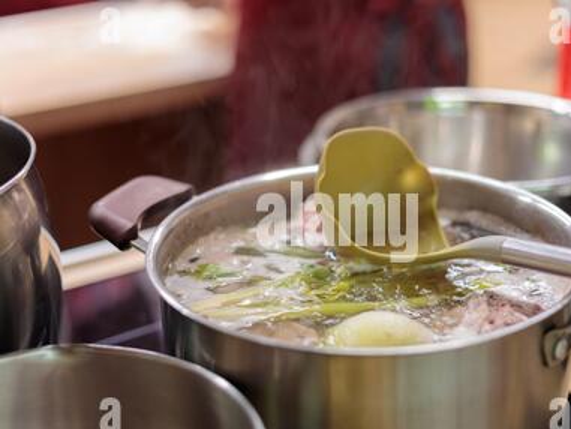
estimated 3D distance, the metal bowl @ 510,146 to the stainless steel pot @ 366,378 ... 52.5 cm
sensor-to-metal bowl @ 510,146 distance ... 123.0 cm
